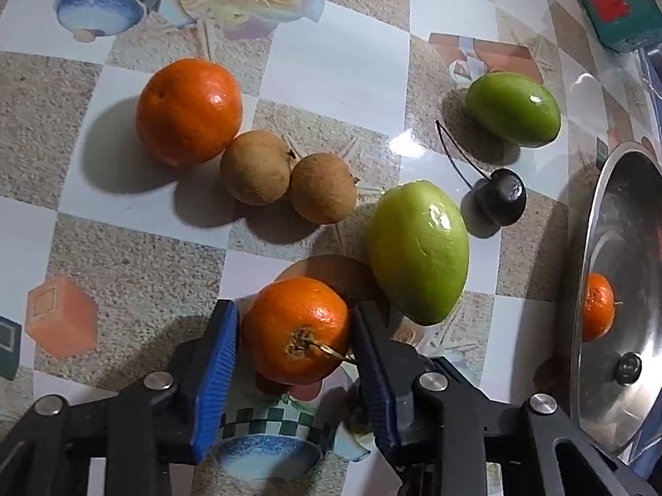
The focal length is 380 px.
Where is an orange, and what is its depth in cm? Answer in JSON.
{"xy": [191, 105], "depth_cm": 10.8}
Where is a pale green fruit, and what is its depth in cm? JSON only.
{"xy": [414, 232], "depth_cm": 12.0}
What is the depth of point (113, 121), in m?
0.129
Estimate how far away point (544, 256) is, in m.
0.180
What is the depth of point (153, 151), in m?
0.116
